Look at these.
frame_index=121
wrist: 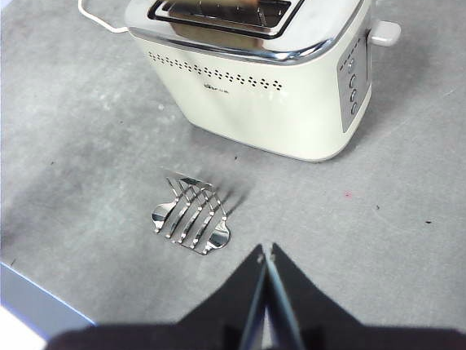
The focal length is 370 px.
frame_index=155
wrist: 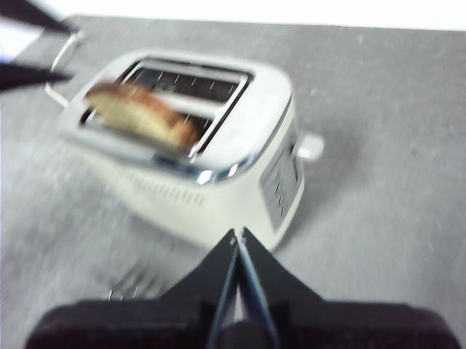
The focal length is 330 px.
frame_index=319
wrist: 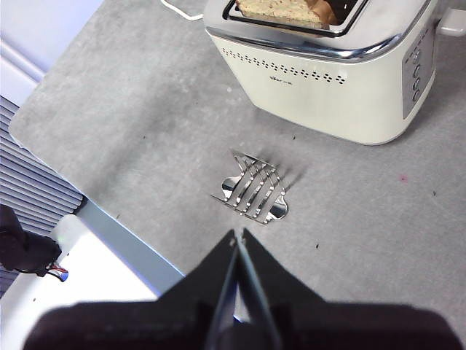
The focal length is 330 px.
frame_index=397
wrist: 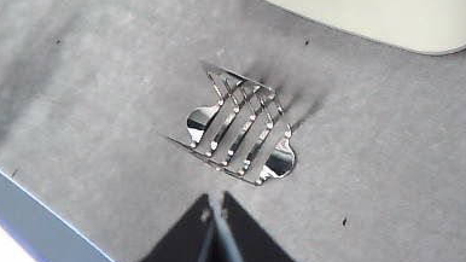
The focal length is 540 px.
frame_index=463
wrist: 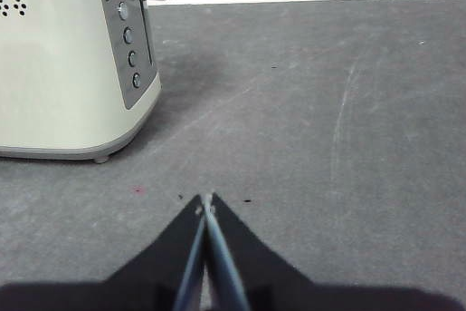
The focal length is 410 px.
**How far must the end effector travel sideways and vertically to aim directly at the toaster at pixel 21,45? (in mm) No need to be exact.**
left 134 and up 19

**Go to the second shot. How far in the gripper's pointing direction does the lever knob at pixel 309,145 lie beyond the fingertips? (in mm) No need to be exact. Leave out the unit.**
203

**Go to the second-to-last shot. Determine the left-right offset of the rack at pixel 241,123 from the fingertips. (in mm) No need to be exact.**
right 23

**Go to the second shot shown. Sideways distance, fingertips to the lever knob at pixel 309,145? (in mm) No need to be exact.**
right 68

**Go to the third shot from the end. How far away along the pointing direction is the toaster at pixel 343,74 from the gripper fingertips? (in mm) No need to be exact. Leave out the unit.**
219

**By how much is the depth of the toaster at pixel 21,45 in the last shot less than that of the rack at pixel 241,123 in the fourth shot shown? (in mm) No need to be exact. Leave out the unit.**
182

